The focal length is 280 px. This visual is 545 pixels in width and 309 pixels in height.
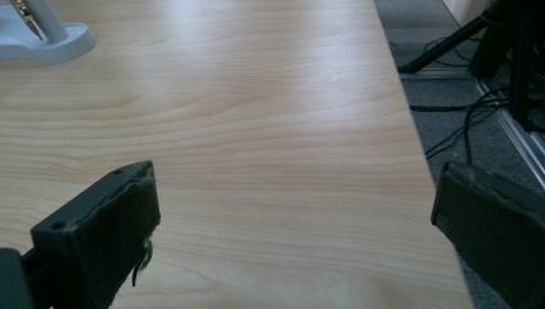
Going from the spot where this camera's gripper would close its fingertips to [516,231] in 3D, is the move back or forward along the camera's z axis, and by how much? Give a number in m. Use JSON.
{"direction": "back", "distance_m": 0.051}

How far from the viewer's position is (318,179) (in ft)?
0.503

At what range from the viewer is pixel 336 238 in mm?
130

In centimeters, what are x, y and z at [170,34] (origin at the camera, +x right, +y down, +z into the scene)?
(-10.8, -12.7, 29.5)

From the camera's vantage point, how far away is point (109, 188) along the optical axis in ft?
0.229

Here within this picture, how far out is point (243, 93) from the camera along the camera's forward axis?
212 millimetres

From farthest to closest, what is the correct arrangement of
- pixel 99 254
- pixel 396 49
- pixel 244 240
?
pixel 396 49
pixel 244 240
pixel 99 254

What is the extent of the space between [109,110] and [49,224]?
0.183 metres

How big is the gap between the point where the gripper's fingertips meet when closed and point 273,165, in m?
0.051

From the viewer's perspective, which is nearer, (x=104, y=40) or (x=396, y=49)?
(x=104, y=40)

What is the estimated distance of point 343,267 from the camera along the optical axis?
0.398 feet

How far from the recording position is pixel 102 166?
0.571ft

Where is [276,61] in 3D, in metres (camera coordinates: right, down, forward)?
(0.004, -0.079, 0.239)

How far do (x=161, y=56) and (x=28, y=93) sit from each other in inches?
4.57

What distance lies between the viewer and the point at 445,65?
1306 millimetres

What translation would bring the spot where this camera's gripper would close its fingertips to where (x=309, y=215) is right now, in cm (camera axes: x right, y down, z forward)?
(1.0, 2.4, 2.7)

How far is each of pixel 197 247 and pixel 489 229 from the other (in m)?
0.113

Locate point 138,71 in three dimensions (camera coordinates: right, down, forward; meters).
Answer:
(-0.119, -0.074, 0.248)

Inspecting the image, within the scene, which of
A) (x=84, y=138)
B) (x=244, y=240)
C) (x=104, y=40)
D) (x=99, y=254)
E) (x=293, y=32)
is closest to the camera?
(x=99, y=254)

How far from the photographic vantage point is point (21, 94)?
0.241 m

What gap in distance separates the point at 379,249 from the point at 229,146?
4.04 inches

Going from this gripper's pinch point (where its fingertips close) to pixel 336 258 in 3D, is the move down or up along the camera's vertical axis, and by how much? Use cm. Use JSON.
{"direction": "down", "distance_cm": 4.0}

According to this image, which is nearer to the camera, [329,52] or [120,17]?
[329,52]

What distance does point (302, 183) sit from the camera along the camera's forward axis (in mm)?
153

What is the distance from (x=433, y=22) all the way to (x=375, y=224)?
6.234 feet

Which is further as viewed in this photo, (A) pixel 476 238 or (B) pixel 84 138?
(B) pixel 84 138

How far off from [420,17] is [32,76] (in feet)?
6.372
